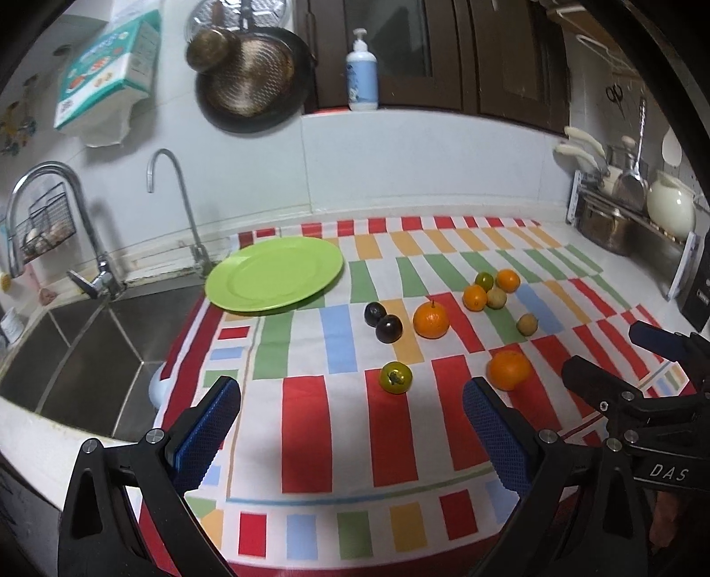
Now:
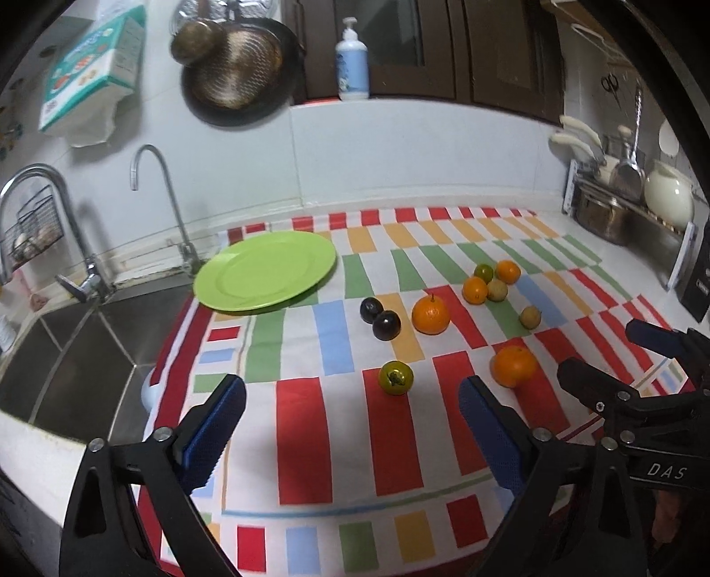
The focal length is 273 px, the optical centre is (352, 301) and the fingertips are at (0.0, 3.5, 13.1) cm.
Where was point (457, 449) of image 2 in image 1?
[451, 446]
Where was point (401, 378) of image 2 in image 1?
[400, 377]
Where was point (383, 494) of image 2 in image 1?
[380, 485]
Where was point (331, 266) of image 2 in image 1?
[338, 271]
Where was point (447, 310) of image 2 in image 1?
[447, 315]
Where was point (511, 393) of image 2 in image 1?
[507, 396]
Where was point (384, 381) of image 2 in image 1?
[385, 380]
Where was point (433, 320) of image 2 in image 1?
[433, 325]
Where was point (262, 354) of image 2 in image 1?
[271, 353]
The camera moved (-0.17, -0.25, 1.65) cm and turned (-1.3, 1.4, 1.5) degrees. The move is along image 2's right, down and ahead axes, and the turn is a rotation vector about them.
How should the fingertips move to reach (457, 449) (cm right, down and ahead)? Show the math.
Same point in image 1: (451, 446)
Lens distortion: too large to triangulate
Depth by eye: about 17.6 cm
Right of the camera: about 8.0 cm
Down from the camera: about 11.3 cm
Offset = (right, down, depth) - fingertips = (8.0, 11.3, 17.6) - (0.0, 3.5, 13.1) = (8.0, 7.8, 4.5) cm
Would closing now pinch that exact spot? no
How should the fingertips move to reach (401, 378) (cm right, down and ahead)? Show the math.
Same point in image 1: (400, 377)
Lens distortion: small
Without the rotation = (400, 377) rotated by (1.3, -1.4, -1.5) degrees = (395, 369)
Parallax in y = 369 - 378 = -9 px, too small to triangulate
Depth by eye: about 21.1 cm
Right of the camera: about 3.9 cm
Down from the camera: about 6.1 cm
Offset = (right, down, depth) - fingertips = (3.9, 6.1, 21.1) - (0.0, 3.5, 13.1) = (3.9, 2.6, 8.0) cm
Would closing now pinch that exact spot? no
